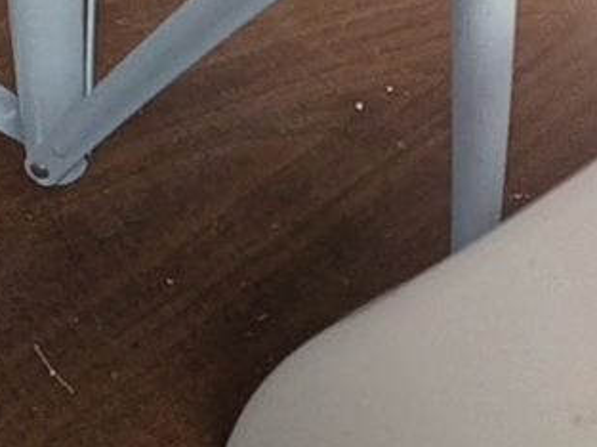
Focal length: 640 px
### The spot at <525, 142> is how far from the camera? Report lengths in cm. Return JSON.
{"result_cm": 28.0}

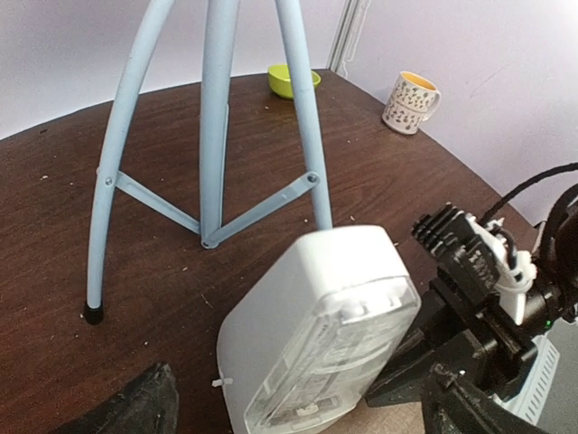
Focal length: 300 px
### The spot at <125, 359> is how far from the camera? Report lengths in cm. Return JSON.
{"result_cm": 22.6}

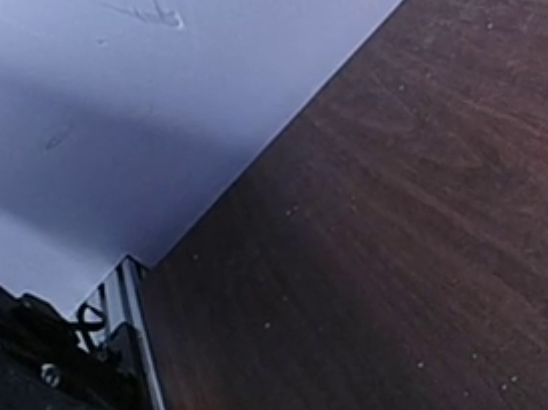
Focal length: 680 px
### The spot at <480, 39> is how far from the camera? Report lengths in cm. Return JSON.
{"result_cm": 46.0}

